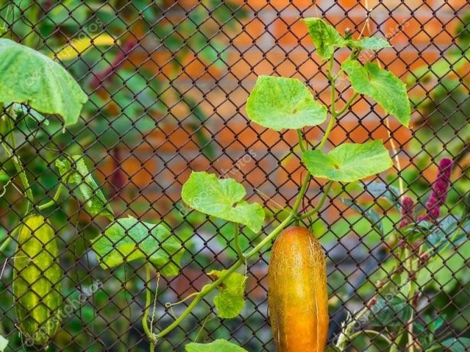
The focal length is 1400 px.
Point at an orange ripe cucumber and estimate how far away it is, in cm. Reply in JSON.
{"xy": [298, 301], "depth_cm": 159.5}
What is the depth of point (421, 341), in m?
1.916
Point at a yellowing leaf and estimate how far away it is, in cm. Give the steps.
Position in the image: (82, 46)
Edge pixels: (55, 55), (112, 37)
Apparent size = sqrt((112 - 55)^2 + (55 - 37)^2) = 60 px
Real size: about 8.4 cm
Depth = focal length * real size / apparent size = 1400 * 8.4 / 60 = 196.0 cm
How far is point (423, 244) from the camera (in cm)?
185.1
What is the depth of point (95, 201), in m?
1.655
